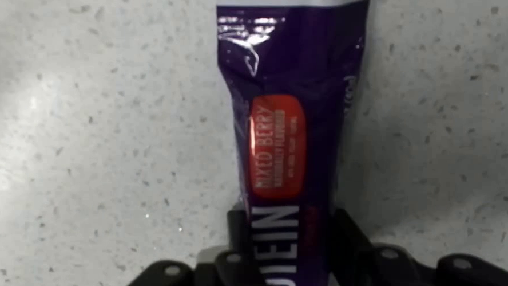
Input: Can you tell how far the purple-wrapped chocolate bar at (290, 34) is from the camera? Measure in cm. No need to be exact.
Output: 12 centimetres.
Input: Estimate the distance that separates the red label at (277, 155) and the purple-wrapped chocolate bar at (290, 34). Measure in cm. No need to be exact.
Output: 4 centimetres.
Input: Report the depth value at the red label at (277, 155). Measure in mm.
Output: 138 millimetres.
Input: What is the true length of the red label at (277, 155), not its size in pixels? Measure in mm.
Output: 35 millimetres.
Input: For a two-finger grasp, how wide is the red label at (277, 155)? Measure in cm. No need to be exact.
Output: 2 centimetres.
